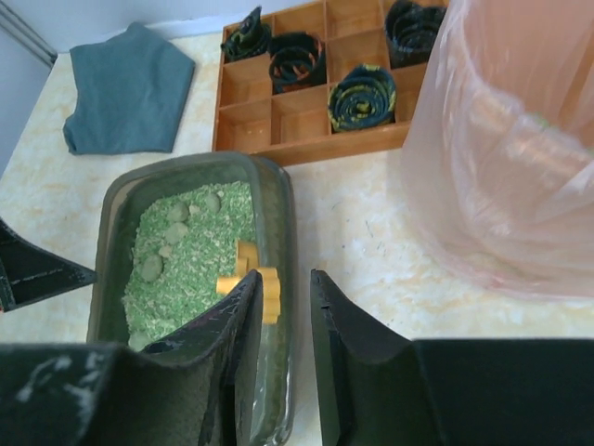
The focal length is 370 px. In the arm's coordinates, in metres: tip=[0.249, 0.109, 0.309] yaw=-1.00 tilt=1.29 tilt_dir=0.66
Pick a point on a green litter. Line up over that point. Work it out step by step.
Green litter: at (197, 255)
Where the gripper would land: (366, 344)
Gap right in the image ≈ -0.207 m
Gap up in the image ≈ 0.115 m
Image right, in the arm's axes = (cos(yaw), sin(yaw)) = (cos(-1.00), sin(-1.00)) = (0.540, -0.841)
Image up, in the arm's axes = (-sin(yaw), cos(yaw)) = (0.841, 0.540)
Move = gap right * image right + gap up * image up = -0.207 * (0.540, -0.841) + 0.115 * (0.841, 0.540) = (-0.015, 0.236) m
Goal = tip + move = (0.249, 0.109) + (-0.015, 0.236) = (0.234, 0.345) m
Distance to move = sqrt((-0.015)^2 + 0.236^2) = 0.236 m
Lined up before the move (within 0.02 m)? 0.236 >= 0.02, so no
